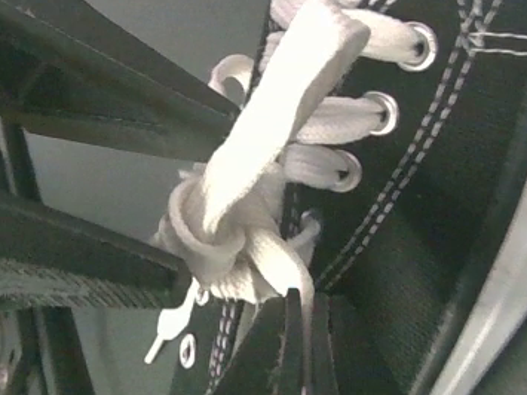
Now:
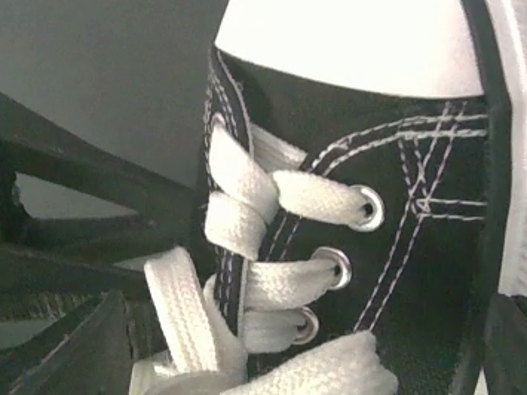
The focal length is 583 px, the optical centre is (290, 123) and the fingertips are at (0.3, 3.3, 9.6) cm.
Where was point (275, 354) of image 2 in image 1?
[312, 189]
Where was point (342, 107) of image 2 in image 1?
out of view
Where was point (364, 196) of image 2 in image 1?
[417, 34]
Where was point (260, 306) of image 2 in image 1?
[303, 138]
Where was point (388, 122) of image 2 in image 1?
out of view
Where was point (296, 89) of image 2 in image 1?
out of view
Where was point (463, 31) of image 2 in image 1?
out of view
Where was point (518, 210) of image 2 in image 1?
out of view
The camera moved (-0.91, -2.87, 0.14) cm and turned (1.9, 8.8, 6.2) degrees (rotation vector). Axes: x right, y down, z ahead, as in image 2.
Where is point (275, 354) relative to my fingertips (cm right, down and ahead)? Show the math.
Match in image 1: (312, 189)
Lens distortion: small
With the camera's turn undone = (312, 189) rotated by (-1.9, -8.8, -6.2) degrees = (230, 211)
Disparity in y = 211 - 354 = -143 px
Pixels from centre = 211 - 123 = 88 px
Depth = (focal length * move down - pixels from centre * move ahead) / disparity = (583 * (-2.87) - 88 * 0.14) / (-143) = (-1673.21 - 12.32) / (-143) = -1685.53 / (-143) = 11.8 cm
Right of the camera = (x - centre x) * depth / focal length = (275 - 290) * 11.8 / 583 = -0.3 cm
Down from the camera = (y - centre y) * depth / focal length = (354 - 123) * 11.8 / 583 = 4.7 cm
Offset = (right, down, depth) - fingertips = (-0.3, 4.7, 11.8) - (0.3, 3.3, 9.6) = (-0.6, 1.4, 2.2) cm
Would the fingertips close on that exact spot? no
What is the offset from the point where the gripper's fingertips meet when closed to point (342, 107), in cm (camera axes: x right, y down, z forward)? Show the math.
Match in image 1: out of view, so can't triangulate
Estimated depth ≈ 11.3 cm
Right of the camera = (x - centre x) * depth / focal length = (342 - 290) * 11.3 / 583 = 1.0 cm
Down from the camera = (y - centre y) * depth / focal length = (107 - 123) * 11.3 / 583 = -0.3 cm
Offset = (right, down, depth) - fingertips = (1.0, -0.3, 11.3) - (0.3, 3.3, 9.6) = (0.7, -3.6, 1.7) cm
Would the fingertips close on that exact spot? no
